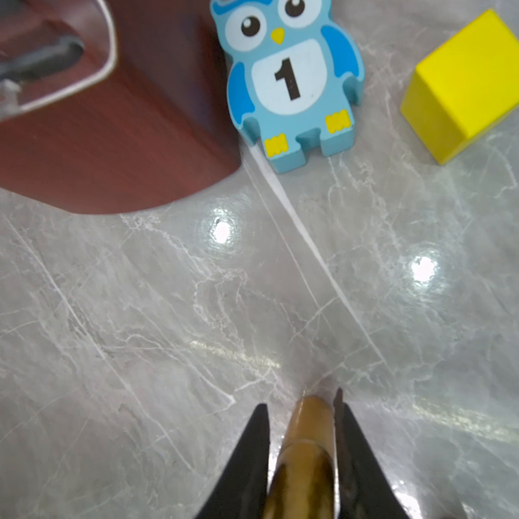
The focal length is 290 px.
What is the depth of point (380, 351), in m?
0.124
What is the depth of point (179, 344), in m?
0.137
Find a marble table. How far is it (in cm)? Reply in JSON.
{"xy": [75, 315], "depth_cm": 14.5}
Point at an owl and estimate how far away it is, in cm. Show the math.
Pixel: (291, 81)
Edge pixels: (227, 90), (363, 65)
Size in pixels = √((363 − 227)² + (90 − 65)²) = 138 px
Actual size ≈ 5.4 cm
Distance = focal length × actual size / size in pixels = 290 × 5.4 / 138 = 11.3 cm
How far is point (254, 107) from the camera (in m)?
0.115
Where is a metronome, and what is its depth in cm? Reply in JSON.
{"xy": [97, 147], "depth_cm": 9.3}
